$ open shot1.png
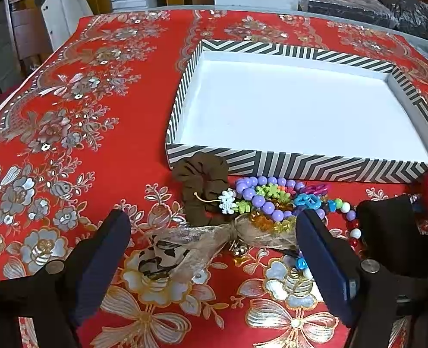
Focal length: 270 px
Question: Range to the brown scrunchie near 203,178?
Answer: About 8.1 in.

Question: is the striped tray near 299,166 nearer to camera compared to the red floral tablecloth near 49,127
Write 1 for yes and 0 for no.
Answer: 1

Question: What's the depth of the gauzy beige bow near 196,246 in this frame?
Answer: About 7.0 in.

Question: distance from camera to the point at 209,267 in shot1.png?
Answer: About 7.7 in.

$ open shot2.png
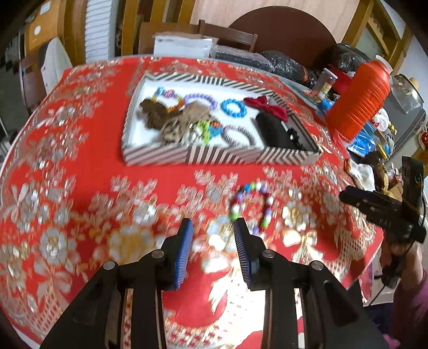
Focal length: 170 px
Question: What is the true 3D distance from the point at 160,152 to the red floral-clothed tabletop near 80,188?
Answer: About 4.6 in.

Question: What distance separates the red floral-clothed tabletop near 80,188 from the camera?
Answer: About 6.1 in.

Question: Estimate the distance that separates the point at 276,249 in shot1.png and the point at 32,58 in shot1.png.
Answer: About 54.7 in.

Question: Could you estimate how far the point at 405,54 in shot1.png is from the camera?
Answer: About 18.2 in.

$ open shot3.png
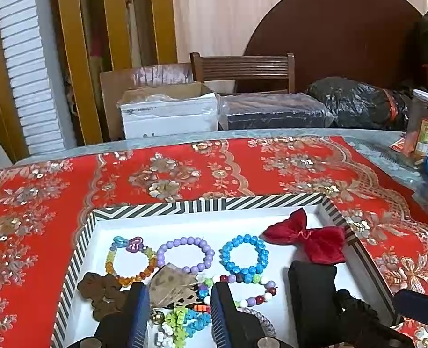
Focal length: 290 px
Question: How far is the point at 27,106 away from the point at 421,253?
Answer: About 52.4 in.

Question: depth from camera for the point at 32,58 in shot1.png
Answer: About 39.5 in.

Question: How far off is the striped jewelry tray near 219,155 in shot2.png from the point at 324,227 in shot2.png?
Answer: About 7.9 in.

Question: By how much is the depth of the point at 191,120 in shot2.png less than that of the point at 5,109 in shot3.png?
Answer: 28.2 in.

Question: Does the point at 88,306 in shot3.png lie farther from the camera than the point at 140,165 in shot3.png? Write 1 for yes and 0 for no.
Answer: 0

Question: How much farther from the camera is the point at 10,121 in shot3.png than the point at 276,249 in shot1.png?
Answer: 30.9 in.

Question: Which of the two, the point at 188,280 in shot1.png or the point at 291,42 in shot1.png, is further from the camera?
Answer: The point at 291,42 in shot1.png.

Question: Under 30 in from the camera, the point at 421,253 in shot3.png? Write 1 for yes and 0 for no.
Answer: 1

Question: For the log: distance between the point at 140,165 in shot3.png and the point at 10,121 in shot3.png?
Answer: About 33.6 in.

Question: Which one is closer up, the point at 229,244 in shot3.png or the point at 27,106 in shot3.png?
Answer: The point at 229,244 in shot3.png.

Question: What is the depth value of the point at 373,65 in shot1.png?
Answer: About 13.8 in.

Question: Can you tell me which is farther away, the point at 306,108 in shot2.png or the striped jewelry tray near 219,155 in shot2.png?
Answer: The point at 306,108 in shot2.png.

